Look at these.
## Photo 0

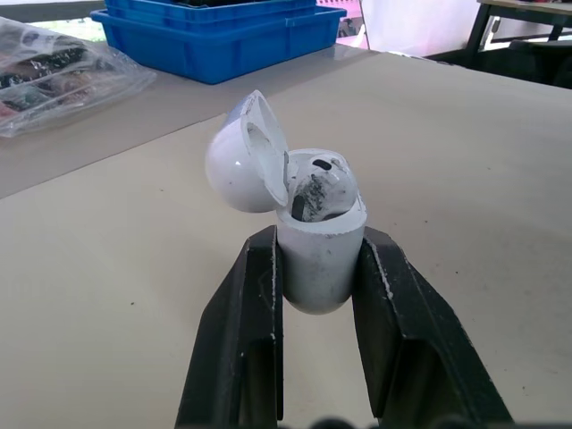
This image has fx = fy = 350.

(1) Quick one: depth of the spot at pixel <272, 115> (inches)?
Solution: 3.6
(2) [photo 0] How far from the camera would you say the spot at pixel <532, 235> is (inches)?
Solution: 8.8
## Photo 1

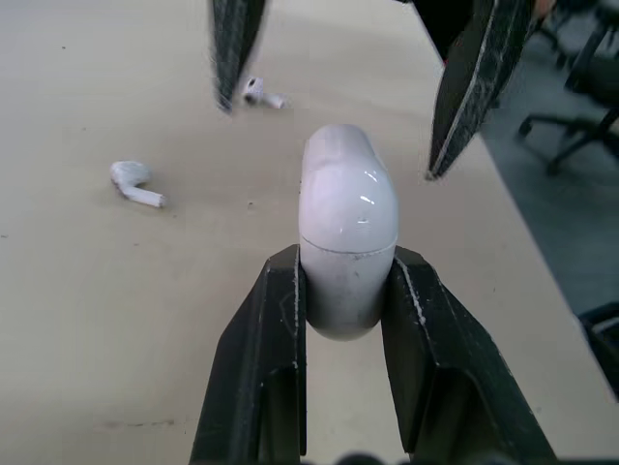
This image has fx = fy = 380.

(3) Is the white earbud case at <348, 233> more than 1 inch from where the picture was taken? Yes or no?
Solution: Yes.
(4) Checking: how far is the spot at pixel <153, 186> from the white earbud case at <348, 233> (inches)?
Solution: 5.5
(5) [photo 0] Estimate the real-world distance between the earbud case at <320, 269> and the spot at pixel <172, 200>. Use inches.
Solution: 7.1
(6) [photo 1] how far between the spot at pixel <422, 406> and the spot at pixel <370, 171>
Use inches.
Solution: 1.7
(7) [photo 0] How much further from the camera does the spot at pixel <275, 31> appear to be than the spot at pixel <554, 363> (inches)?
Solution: 13.6
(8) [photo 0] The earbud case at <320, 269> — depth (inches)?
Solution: 3.0
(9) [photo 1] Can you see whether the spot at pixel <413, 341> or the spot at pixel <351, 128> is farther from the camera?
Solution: spot at pixel <351, 128>
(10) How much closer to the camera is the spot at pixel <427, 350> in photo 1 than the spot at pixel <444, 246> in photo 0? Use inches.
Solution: 5.9
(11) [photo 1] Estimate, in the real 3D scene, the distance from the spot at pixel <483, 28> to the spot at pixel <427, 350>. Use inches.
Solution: 3.3
